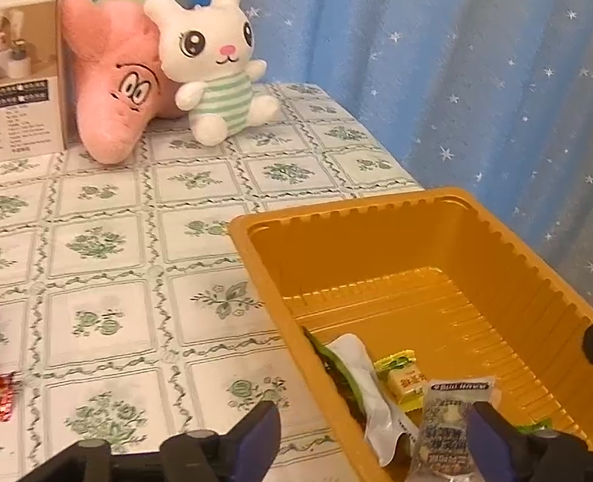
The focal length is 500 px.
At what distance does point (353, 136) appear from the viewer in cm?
63.4

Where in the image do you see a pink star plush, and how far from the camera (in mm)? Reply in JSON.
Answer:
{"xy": [118, 82], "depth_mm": 529}

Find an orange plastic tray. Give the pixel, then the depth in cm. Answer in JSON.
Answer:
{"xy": [530, 282], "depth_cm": 35.3}

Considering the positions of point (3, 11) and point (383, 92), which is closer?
point (3, 11)

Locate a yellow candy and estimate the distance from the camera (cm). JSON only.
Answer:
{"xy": [406, 379], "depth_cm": 31.7}

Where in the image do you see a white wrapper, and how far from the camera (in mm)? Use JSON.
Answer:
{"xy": [369, 389], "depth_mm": 293}

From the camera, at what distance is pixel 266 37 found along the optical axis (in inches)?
29.00

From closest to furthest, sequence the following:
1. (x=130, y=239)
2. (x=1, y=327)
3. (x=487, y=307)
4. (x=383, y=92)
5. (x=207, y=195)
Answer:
(x=1, y=327), (x=487, y=307), (x=130, y=239), (x=207, y=195), (x=383, y=92)

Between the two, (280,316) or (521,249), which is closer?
(280,316)

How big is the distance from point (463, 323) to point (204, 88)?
373mm

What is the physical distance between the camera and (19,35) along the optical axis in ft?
1.480

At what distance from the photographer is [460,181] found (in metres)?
0.946

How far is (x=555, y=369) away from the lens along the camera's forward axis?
327 mm

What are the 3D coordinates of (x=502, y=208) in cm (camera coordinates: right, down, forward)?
(46.2, -8.0, 106.8)

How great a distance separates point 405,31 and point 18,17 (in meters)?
0.614

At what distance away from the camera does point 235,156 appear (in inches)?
22.06

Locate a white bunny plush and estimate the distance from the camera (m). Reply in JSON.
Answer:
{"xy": [212, 61], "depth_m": 0.528}

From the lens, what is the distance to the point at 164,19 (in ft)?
1.678

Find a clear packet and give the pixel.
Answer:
(446,443)

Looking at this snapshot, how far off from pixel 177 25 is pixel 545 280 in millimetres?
452

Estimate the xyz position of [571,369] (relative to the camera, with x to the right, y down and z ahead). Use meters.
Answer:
(0.198, 0.092, 0.315)

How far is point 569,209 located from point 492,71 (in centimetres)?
45.0

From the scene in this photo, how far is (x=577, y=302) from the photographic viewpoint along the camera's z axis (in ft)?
1.044
